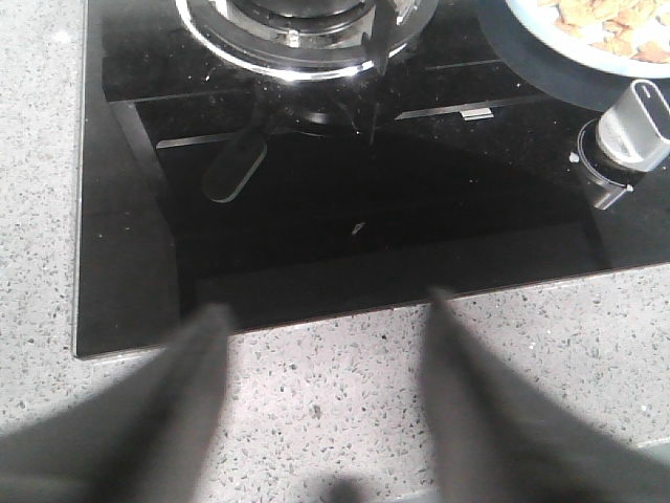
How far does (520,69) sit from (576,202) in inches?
4.03

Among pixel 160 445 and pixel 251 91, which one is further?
pixel 251 91

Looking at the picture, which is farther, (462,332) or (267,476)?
(267,476)

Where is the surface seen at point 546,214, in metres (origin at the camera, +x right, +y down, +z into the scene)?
(0.120, -0.008, 0.293)

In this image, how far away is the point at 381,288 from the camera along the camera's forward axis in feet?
0.879

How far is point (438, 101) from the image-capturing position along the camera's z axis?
327 mm

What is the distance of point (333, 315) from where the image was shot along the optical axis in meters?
0.261

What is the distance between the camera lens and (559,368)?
25.9cm

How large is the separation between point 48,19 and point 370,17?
0.705 ft

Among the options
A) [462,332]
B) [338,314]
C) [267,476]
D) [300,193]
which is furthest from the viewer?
[300,193]

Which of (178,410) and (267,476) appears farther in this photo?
(267,476)

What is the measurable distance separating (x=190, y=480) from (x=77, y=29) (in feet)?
1.111

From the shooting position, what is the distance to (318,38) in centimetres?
33.0

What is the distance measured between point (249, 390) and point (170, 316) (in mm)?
54

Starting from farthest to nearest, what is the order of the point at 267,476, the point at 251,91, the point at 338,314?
1. the point at 251,91
2. the point at 338,314
3. the point at 267,476

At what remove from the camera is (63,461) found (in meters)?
0.063

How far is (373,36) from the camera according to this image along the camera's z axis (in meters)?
0.309

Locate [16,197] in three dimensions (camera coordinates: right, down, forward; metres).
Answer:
(-0.175, -0.017, 0.284)

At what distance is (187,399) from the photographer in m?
0.096

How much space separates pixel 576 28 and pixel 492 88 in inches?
2.87

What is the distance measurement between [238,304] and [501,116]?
0.652 ft

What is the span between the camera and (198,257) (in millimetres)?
270

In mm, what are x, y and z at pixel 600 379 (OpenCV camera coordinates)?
(131, 75, 257)
